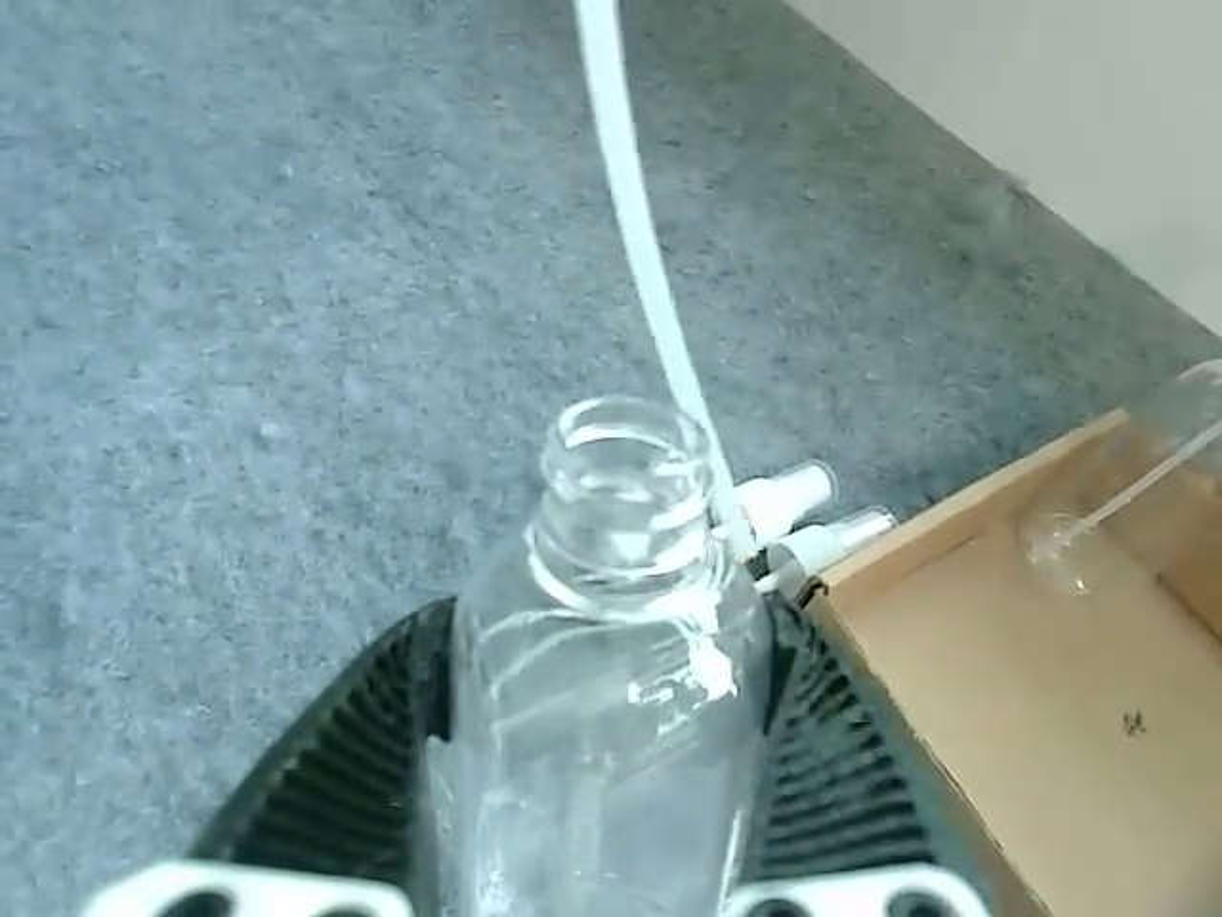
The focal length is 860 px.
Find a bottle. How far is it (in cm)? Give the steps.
Location: (613, 631)
Opposite edges: (453, 657), (770, 657)
Apparent size = 770 − 453 = 317 px
True size ≈ 4.3 cm
Depth = focal length × true size / apparent size = 860 × 4.3 / 317 = 11.7 cm
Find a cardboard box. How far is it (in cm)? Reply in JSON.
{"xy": [1062, 715], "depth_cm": 27.5}
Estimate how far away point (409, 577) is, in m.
0.261
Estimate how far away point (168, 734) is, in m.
0.224
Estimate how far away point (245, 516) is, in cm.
26.3
